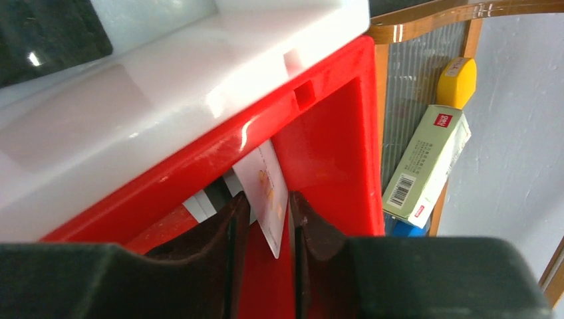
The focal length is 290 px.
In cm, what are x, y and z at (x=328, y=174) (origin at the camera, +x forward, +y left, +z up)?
(14.3, -2.3, -0.6)

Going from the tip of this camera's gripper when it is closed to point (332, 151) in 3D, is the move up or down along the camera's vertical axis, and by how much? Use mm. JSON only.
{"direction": "up", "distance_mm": 23}

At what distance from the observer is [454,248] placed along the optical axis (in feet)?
0.109

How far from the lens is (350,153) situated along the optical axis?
0.121 metres

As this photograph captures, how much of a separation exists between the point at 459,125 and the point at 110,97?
27.5 cm

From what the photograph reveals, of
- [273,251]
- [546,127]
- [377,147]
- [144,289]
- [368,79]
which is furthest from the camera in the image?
[546,127]

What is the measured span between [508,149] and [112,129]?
45.5cm

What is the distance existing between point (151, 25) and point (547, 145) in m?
0.431

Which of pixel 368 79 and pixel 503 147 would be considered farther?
pixel 503 147

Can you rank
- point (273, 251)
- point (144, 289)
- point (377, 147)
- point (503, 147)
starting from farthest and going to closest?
point (503, 147) > point (273, 251) > point (377, 147) > point (144, 289)

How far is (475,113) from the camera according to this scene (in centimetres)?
37.4

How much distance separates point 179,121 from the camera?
6.4cm

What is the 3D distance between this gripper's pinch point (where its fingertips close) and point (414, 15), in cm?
15.5

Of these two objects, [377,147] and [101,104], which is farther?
[377,147]

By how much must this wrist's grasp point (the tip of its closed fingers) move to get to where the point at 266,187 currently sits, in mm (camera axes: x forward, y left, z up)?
(6, 1, 4)

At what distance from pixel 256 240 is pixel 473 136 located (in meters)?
0.364

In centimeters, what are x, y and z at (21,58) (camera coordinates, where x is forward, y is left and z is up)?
(9.8, 8.9, 3.5)

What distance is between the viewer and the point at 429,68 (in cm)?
27.0

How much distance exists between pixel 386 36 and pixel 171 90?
0.509ft

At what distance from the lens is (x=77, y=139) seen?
62mm

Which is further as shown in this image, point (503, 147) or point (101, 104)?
point (503, 147)

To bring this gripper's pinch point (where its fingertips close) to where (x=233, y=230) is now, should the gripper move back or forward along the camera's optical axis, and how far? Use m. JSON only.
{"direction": "back", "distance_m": 0.052}

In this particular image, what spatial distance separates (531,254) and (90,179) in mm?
537

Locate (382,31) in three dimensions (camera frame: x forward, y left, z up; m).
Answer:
(0.178, -0.062, 0.081)

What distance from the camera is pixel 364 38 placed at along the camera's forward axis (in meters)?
0.091

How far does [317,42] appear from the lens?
0.082 m

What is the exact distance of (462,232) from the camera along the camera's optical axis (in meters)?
0.483
